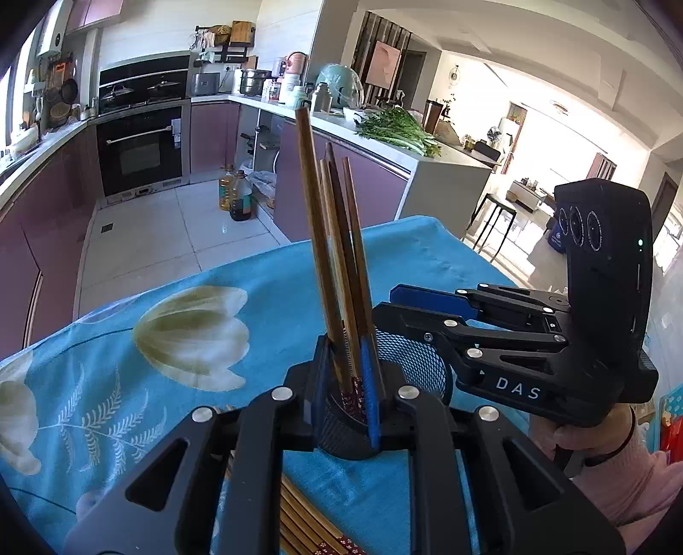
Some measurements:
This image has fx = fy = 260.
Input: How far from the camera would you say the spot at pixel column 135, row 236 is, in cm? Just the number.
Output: 131
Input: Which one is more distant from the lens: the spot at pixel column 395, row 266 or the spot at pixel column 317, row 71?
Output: spot at pixel column 317, row 71
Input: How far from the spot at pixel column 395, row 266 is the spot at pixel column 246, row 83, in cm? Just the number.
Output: 195
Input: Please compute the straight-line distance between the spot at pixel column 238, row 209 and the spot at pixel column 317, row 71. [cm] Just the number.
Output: 107
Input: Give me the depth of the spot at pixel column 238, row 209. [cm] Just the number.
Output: 161
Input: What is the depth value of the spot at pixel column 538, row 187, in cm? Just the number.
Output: 376
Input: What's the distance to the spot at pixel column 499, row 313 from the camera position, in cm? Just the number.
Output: 15
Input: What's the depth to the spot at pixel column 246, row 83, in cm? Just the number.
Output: 146
